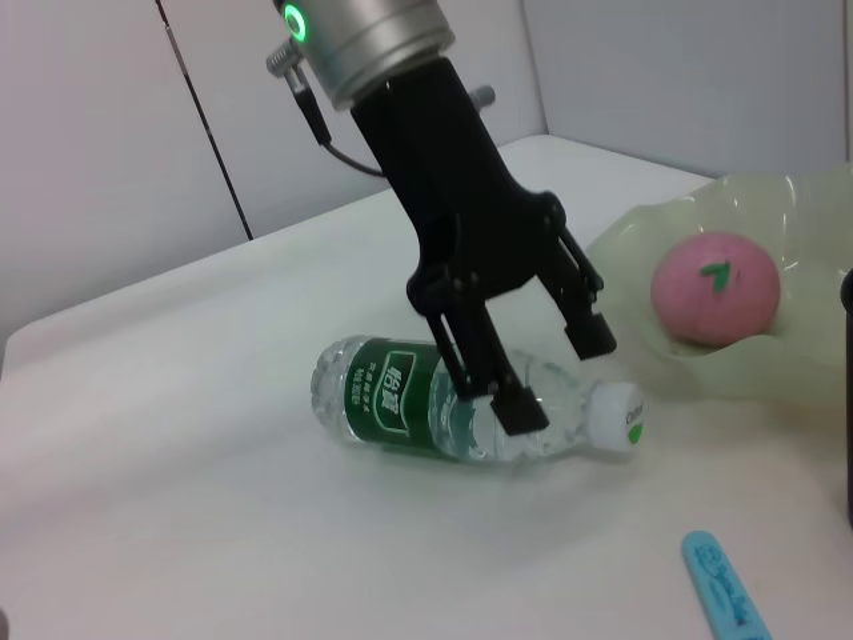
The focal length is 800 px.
How wide is the white cap at [615, 403], so I know how far to open the claw in inches? Reply in plain English.
Maybe 1.0 in.
What's the depth of the bottle at [380, 392] in this frame in inches? Reply in plain English.
It's 16.3 in away.
What's the z-distance of the white cap at [615, 403] from the camera in inches? Reply in plain English.
That's 14.5 in.
